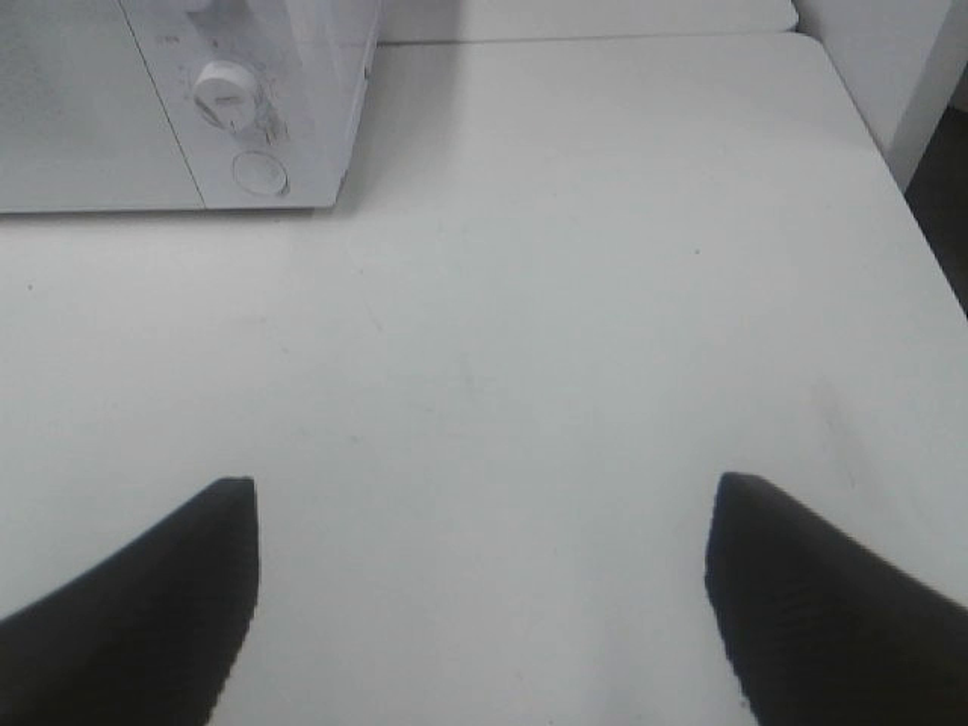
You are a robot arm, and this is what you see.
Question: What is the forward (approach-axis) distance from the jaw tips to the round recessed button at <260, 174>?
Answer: approx. 16.4in

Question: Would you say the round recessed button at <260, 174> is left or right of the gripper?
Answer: left

